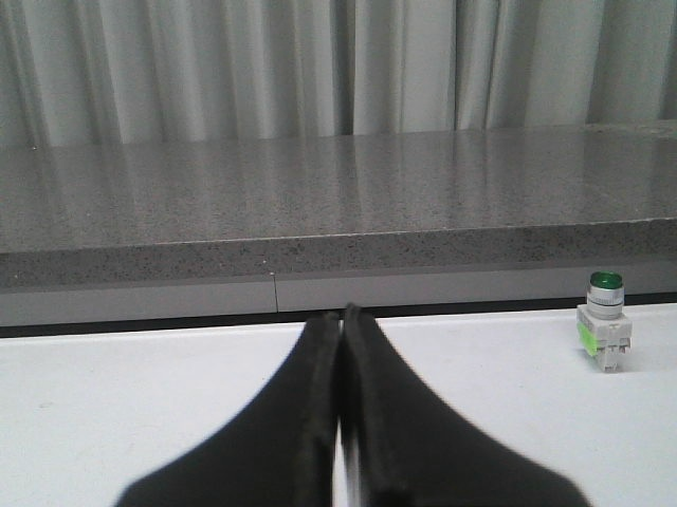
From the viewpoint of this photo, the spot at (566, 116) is 1.122 meters away.
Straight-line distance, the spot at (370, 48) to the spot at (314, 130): 0.203 meters.
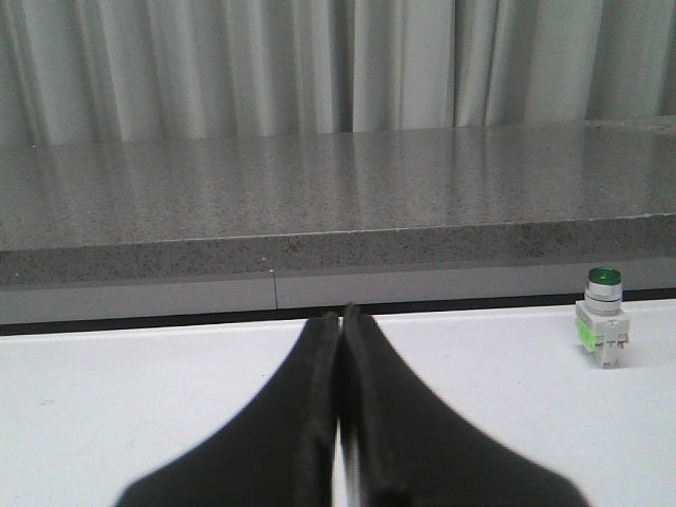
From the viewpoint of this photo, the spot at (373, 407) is 0.079 meters away.
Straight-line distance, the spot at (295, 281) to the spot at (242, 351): 0.089 meters.
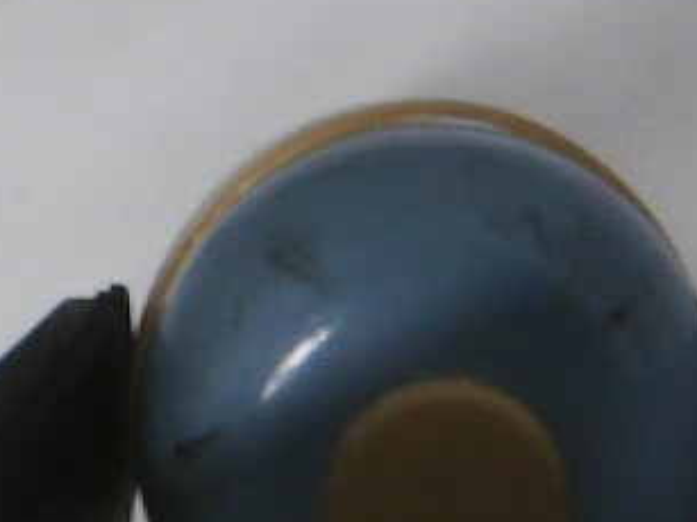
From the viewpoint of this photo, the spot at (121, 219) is 0.216 meters away.
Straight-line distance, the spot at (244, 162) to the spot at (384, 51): 0.035 meters.
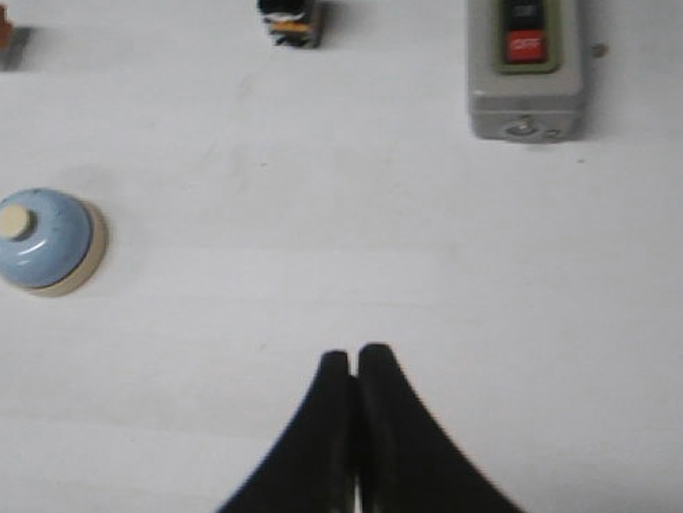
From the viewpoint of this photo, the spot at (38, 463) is 0.371 meters away.
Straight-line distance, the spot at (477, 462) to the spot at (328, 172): 0.176 meters.
